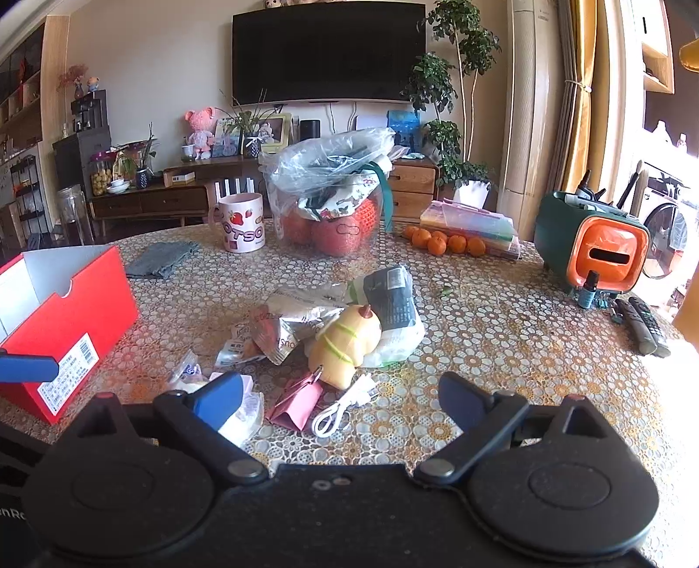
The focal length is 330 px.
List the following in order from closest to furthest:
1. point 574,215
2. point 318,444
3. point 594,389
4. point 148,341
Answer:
point 318,444, point 594,389, point 148,341, point 574,215

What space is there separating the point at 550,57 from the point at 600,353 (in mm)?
1663

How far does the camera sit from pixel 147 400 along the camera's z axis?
26.9 cm

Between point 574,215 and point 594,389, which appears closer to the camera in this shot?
point 594,389

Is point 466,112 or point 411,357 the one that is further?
point 466,112

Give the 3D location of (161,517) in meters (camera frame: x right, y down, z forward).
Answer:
(-0.030, 0.036, 0.038)

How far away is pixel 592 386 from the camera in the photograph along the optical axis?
27.9 centimetres

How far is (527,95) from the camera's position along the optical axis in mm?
1233

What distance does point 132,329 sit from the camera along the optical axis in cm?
36.6

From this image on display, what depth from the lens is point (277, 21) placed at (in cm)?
143.2

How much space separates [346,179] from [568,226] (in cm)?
36.6

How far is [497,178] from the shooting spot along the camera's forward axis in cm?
166.5

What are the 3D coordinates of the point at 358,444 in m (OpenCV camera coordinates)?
(0.012, 0.117, 0.245)

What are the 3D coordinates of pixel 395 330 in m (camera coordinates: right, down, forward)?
(0.049, 0.030, 0.300)

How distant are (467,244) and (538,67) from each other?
1.430m

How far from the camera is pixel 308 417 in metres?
0.267

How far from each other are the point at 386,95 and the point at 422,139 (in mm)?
353

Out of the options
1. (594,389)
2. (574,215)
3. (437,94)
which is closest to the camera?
(594,389)

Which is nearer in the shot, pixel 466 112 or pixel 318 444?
pixel 318 444

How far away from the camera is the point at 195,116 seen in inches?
71.10

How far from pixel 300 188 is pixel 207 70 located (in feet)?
6.572

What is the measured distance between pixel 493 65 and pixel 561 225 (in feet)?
5.229

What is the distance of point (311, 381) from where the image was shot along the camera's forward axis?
0.898 ft
